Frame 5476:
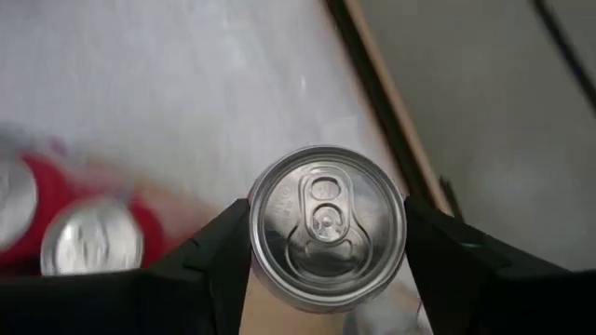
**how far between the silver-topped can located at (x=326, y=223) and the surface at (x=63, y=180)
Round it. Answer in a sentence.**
Between the silver-topped can located at (x=326, y=223) and the surface at (x=63, y=180), the distance is 0.17 m.

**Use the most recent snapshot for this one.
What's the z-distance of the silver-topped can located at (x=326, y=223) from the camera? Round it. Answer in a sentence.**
The silver-topped can located at (x=326, y=223) has a depth from the camera of 0.10 m.

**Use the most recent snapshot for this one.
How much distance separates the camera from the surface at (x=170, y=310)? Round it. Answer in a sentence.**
The camera is separated from the surface at (x=170, y=310) by 0.05 m.

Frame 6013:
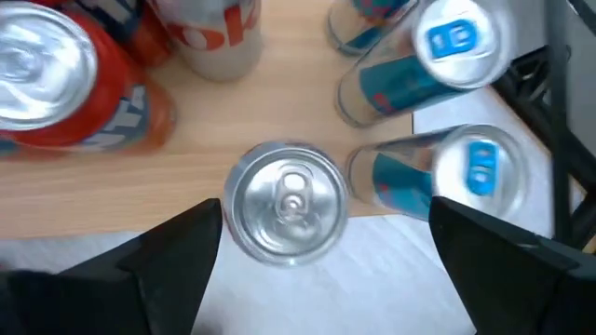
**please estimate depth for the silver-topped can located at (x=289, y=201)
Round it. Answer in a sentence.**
The silver-topped can located at (x=289, y=201) has a depth from the camera of 0.13 m.

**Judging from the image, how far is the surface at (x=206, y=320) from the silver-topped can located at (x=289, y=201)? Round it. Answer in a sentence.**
The real-world distance between the surface at (x=206, y=320) and the silver-topped can located at (x=289, y=201) is approximately 0.23 m.

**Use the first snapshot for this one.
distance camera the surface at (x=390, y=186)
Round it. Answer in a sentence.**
The surface at (x=390, y=186) lies at roughly 0.10 m from the camera.

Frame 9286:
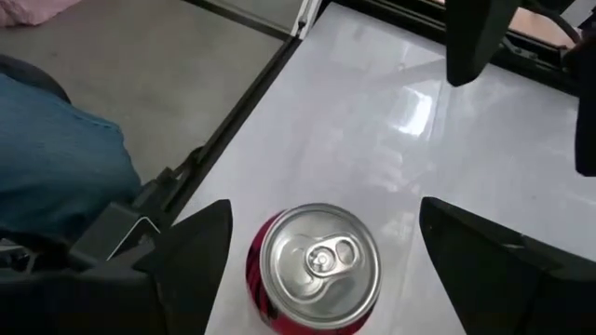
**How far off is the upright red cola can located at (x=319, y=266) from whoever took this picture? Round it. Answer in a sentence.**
The upright red cola can located at (x=319, y=266) is at a depth of 0.13 m.

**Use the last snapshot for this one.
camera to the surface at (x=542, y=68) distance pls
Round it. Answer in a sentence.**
The camera is separated from the surface at (x=542, y=68) by 0.41 m.

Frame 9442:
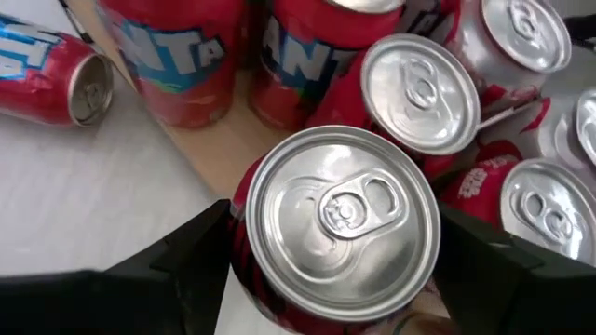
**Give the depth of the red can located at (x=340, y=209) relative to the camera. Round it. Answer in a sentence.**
The camera sees the red can located at (x=340, y=209) at a depth of 0.08 m.

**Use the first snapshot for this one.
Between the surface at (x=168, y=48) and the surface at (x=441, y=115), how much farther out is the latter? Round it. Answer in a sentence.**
The distance from the camera to the surface at (x=441, y=115) minus the distance to the surface at (x=168, y=48) comes out to 0.83 m.

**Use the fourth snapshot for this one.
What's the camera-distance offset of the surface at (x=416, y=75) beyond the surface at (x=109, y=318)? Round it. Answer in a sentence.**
Compared with the surface at (x=109, y=318), the surface at (x=416, y=75) is farther from the lens by 0.08 m.

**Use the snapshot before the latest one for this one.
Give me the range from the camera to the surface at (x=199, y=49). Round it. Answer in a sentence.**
From the lens, the surface at (x=199, y=49) is about 1.61 m away.

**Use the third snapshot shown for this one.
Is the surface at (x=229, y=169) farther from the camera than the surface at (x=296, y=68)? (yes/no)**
no

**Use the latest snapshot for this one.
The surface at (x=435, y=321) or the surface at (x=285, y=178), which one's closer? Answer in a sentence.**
In the comparison between the surface at (x=285, y=178) and the surface at (x=435, y=321), the closer to the camera is the surface at (x=285, y=178).

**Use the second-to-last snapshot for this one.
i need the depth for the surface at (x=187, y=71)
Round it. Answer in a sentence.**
Seen from the camera, the surface at (x=187, y=71) lies at a depth of 1.51 m.

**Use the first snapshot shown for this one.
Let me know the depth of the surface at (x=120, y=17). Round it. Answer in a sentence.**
From the look of it, the surface at (x=120, y=17) is 0.37 m from the camera.

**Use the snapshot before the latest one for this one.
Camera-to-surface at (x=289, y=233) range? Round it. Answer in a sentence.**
The estimated depth of the surface at (x=289, y=233) from the camera is 0.13 m.

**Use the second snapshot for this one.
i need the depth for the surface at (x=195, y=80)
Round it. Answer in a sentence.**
Along the camera's viewing axis, the surface at (x=195, y=80) is 0.25 m out.

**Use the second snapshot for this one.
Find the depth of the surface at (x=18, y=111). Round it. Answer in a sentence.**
From where the picture was taken, the surface at (x=18, y=111) is about 0.13 m away.

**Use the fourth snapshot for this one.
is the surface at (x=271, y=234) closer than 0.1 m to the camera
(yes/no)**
yes

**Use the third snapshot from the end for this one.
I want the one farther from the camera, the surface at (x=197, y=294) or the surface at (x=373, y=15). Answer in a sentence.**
Of the surface at (x=197, y=294) and the surface at (x=373, y=15), the camera is farther from the surface at (x=373, y=15).

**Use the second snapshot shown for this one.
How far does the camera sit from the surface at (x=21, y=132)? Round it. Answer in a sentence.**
Measured from the camera, the surface at (x=21, y=132) is 0.13 m away.

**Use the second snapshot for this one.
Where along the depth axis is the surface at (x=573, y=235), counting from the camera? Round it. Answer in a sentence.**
Seen from the camera, the surface at (x=573, y=235) lies at a depth of 0.35 m.

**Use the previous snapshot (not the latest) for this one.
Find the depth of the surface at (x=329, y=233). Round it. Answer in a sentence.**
The camera is separated from the surface at (x=329, y=233) by 0.14 m.

